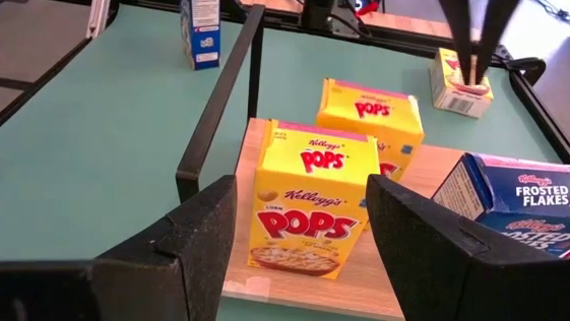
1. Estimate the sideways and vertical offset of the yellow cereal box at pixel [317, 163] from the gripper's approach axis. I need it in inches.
0.4 inches to the right, then 0.9 inches down
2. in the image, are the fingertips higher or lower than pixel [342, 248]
Higher
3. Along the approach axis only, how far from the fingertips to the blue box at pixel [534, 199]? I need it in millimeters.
64 millimeters
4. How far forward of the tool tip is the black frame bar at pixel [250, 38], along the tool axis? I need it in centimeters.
16.7 centimeters
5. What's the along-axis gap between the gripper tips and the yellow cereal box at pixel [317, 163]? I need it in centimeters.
7.2 centimeters
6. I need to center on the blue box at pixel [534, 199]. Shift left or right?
Right
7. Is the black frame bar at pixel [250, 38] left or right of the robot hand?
Left
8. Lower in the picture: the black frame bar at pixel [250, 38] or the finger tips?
The finger tips
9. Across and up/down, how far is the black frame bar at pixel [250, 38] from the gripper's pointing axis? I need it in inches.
1.3 inches to the left, then 1.4 inches up
